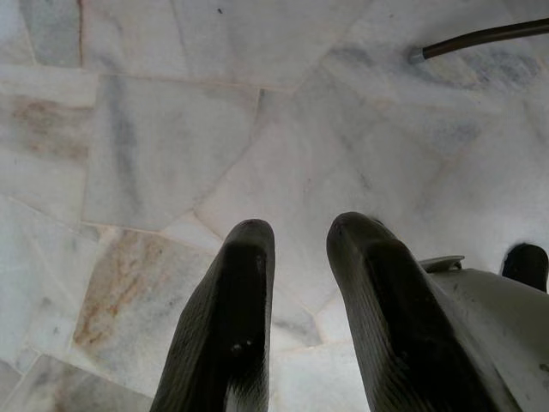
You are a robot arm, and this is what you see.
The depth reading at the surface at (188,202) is 73cm.
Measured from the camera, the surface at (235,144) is 72cm away.
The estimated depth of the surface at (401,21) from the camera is 68cm.
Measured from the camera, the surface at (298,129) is 70cm away.
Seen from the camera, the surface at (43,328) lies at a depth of 77cm.
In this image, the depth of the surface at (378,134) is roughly 68cm.
